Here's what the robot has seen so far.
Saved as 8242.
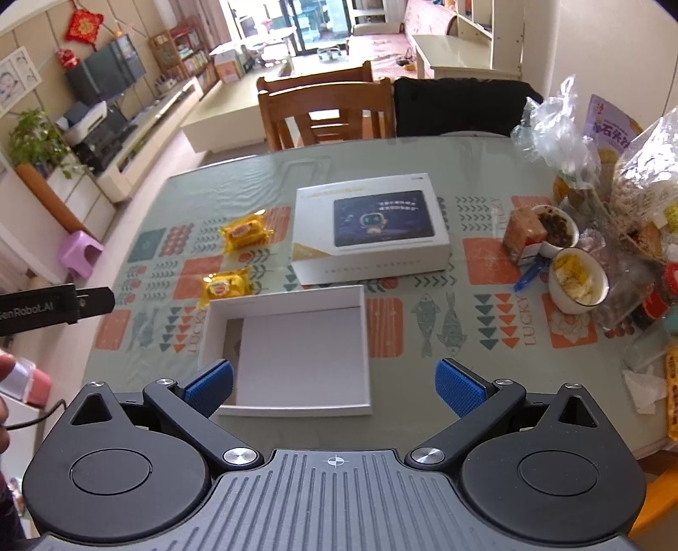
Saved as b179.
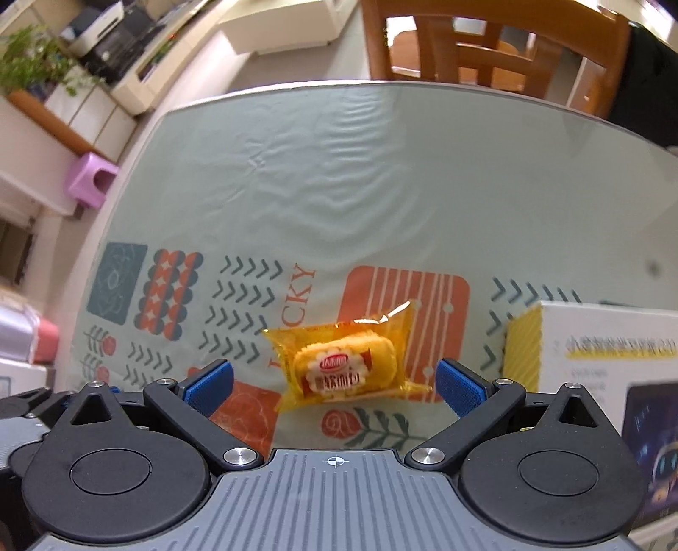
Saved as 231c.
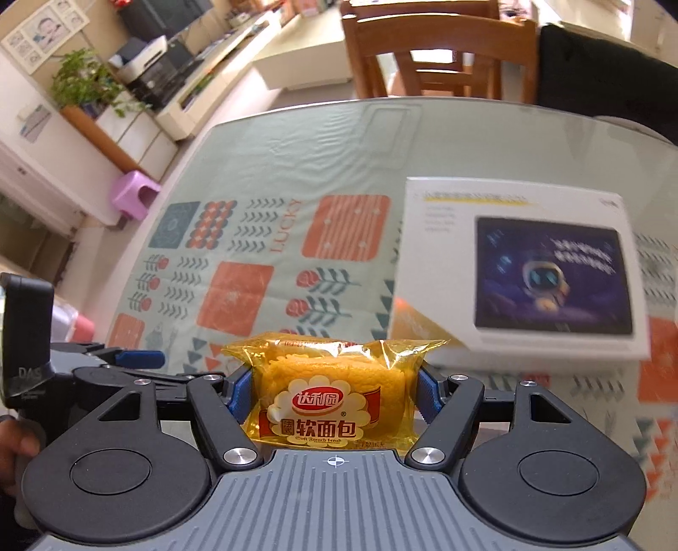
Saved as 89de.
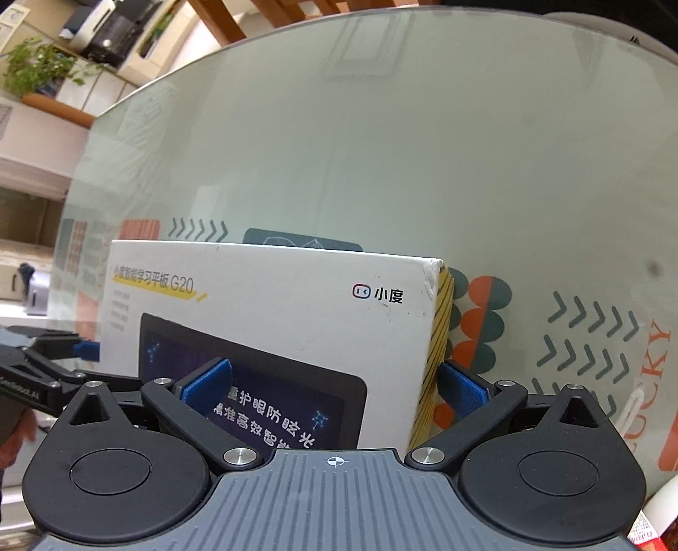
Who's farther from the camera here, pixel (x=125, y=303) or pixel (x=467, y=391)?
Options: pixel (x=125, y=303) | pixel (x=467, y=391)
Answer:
pixel (x=125, y=303)
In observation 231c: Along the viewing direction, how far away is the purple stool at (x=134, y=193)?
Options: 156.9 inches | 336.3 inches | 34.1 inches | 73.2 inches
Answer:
73.2 inches
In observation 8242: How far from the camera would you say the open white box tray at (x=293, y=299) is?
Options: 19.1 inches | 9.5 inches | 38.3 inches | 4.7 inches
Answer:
19.1 inches
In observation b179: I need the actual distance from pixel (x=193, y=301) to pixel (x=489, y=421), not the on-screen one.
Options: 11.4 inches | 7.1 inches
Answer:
11.4 inches
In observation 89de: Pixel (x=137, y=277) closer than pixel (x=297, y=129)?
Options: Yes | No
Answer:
Yes
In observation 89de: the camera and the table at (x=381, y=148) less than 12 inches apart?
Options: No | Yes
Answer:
Yes
